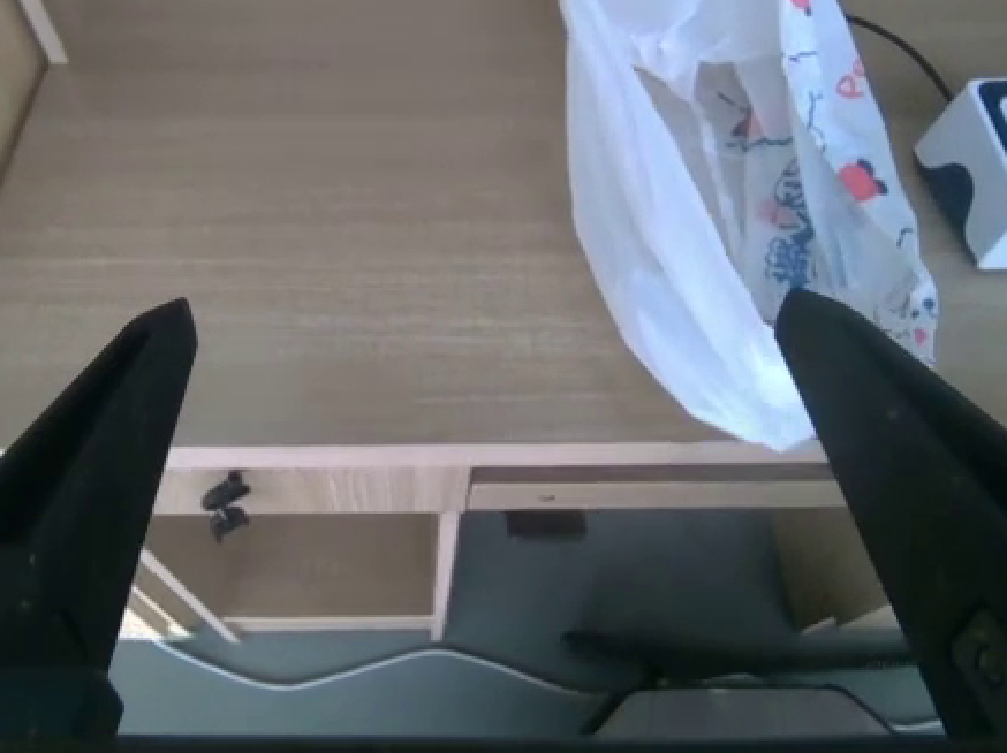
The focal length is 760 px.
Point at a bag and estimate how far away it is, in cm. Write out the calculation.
Location: (738, 199)
Edge pixels: (577, 224), (881, 123)
Size in pixels = √((881 - 577)² + (224 - 123)²) = 320 px
Real size ≈ 20.2 cm
Distance from the camera = focal length × real size / size in pixels = 760 × 20.2 / 320 = 48.0 cm
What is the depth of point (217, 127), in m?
0.553
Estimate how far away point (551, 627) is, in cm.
105.0
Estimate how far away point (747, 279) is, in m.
0.482
